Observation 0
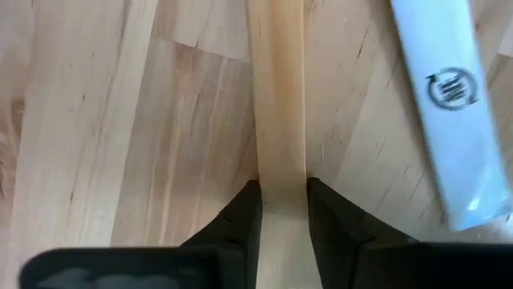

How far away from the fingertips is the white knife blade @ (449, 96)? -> roughly 69mm
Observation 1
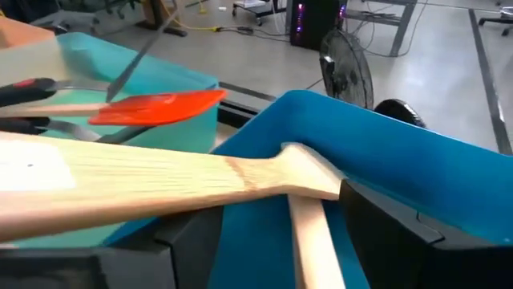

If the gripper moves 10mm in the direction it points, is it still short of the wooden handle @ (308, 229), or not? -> yep
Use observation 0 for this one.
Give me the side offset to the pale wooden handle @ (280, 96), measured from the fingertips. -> 4mm to the left
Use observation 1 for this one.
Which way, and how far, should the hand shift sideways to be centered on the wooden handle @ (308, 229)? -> 14mm to the right
